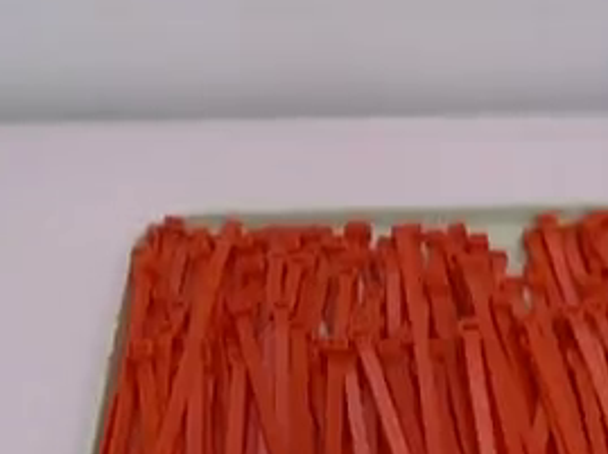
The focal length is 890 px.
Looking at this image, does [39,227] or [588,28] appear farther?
[588,28]

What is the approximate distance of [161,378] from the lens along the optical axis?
326mm

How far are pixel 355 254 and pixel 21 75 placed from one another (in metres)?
0.26

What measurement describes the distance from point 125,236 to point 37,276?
0.05 m

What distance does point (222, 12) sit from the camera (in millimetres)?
530

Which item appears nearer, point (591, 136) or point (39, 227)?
point (39, 227)

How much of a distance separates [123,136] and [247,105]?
8.2 cm

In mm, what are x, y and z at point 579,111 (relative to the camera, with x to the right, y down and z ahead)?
(174, -71, 566)

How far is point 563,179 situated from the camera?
1.567 ft

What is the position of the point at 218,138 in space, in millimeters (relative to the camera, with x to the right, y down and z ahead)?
(-49, -48, 517)

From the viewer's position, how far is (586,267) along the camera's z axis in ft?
1.29

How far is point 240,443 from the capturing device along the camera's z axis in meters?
0.30

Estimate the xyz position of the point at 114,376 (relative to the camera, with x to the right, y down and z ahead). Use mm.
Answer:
(-72, 57, 332)

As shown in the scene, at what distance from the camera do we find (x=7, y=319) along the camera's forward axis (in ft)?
1.23

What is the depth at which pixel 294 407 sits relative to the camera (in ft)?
1.02

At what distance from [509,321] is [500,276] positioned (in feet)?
0.12

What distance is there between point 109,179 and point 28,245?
0.228ft

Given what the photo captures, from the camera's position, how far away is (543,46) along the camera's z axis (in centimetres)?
54.5

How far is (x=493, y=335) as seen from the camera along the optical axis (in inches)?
13.48

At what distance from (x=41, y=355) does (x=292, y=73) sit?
26.1 centimetres
